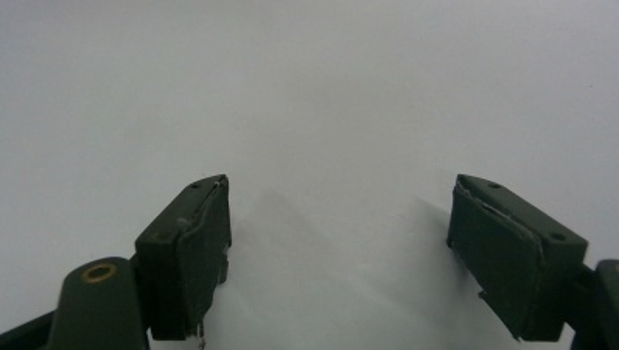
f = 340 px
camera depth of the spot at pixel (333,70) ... 146 mm.
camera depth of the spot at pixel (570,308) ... 61 mm.
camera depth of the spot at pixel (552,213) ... 112 mm.
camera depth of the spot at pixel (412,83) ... 142 mm.
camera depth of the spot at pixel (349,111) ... 135 mm.
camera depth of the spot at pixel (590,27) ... 162 mm.
